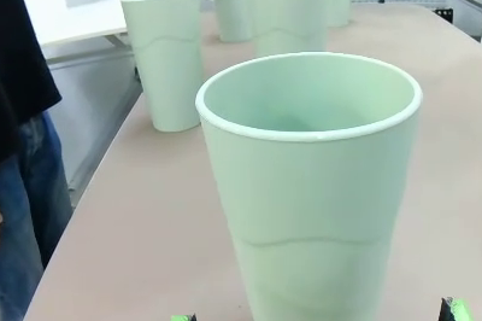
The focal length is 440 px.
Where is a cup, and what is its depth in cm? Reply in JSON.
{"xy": [316, 212], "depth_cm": 14.8}
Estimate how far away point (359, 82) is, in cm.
19.6
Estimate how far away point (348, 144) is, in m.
0.132
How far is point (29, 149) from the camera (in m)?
0.662
